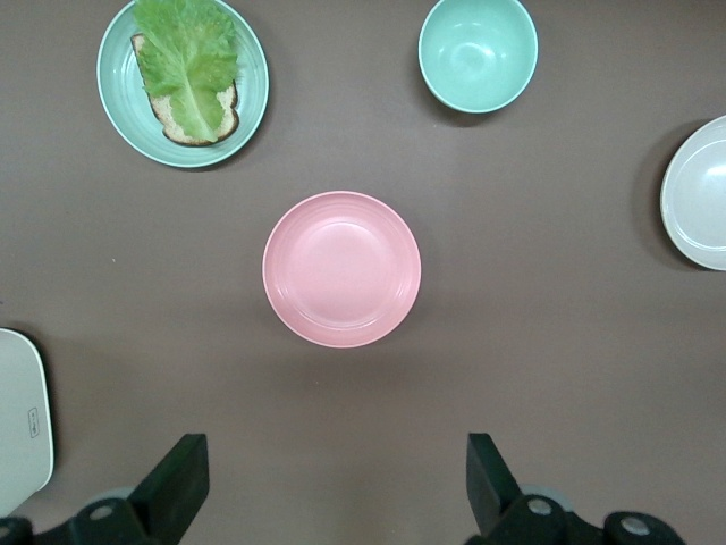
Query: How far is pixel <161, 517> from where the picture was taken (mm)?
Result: Depth: 117 millimetres.
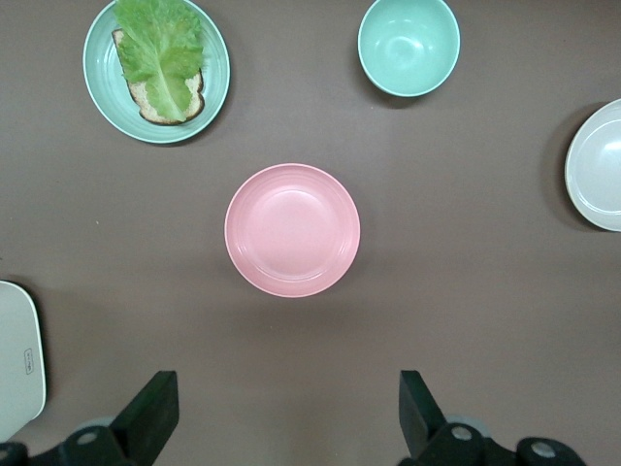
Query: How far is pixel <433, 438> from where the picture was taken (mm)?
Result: Depth: 108 millimetres.
